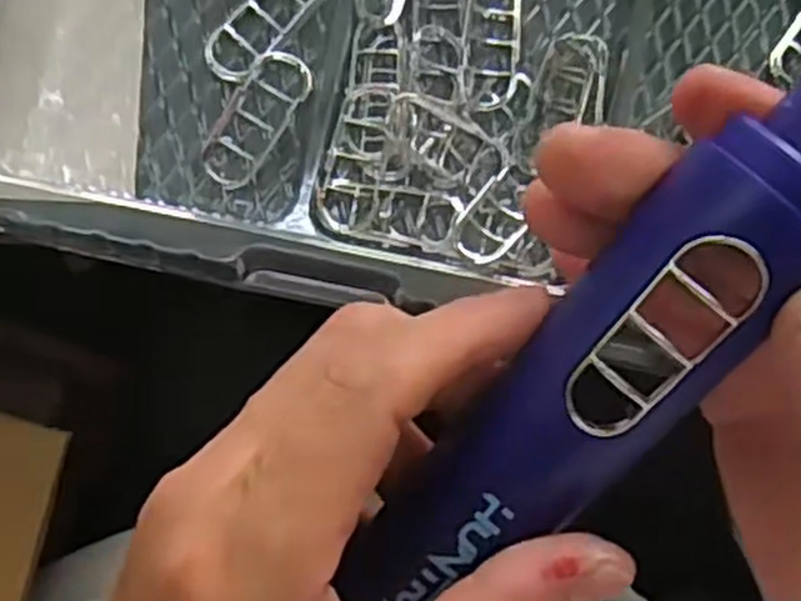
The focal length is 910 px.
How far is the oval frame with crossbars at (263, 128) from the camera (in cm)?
32.5
